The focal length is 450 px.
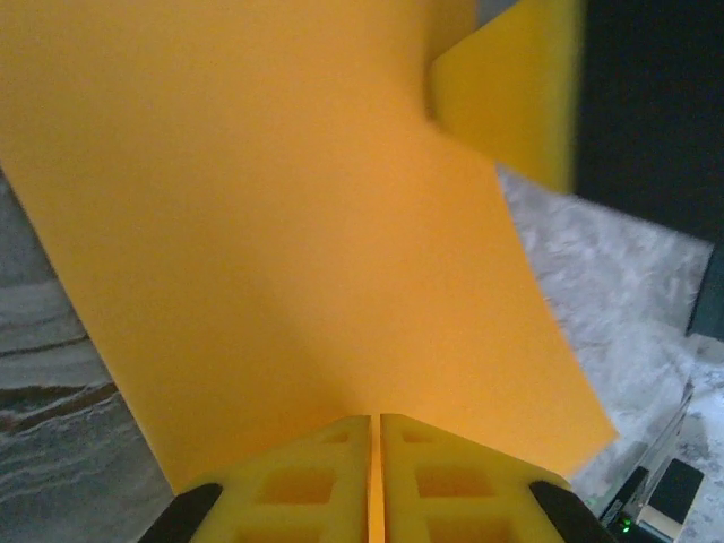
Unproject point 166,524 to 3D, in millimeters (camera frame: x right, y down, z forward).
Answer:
(-25, 31, 54)

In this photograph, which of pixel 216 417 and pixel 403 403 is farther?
pixel 403 403

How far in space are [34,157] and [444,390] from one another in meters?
0.117

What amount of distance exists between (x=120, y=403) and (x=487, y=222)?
0.332 feet

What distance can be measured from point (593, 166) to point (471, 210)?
0.163ft

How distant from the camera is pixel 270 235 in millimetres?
82

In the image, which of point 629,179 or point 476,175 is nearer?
point 629,179

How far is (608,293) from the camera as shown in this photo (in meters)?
0.230

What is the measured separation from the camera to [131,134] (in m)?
0.062

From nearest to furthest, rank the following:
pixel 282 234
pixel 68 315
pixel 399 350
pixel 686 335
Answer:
pixel 68 315, pixel 282 234, pixel 399 350, pixel 686 335

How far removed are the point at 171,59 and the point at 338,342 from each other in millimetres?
64

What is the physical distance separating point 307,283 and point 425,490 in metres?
0.044

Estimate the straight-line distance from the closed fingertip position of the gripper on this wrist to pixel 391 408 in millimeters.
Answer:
29

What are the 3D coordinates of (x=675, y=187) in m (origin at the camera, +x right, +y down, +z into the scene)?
(0.049, -0.014, 0.070)

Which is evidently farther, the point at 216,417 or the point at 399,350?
the point at 399,350

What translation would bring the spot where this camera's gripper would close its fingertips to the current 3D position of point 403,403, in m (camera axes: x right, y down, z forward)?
(0.009, 0.002, 0.031)

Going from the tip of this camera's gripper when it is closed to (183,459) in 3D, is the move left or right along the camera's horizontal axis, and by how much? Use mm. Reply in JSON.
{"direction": "left", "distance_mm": 35}

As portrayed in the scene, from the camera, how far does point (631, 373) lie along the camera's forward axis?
320 mm

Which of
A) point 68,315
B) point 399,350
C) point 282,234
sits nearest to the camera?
point 68,315

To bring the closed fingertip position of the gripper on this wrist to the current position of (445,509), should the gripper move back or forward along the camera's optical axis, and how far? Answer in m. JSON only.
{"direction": "back", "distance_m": 0.036}

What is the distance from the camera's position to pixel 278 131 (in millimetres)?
77

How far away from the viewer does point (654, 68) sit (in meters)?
0.064

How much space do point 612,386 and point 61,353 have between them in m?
0.312

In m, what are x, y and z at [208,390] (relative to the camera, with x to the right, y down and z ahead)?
(-0.029, 0.022, 0.081)

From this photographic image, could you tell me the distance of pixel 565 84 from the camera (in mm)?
70

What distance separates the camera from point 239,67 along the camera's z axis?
70 millimetres

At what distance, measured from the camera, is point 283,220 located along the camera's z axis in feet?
0.271
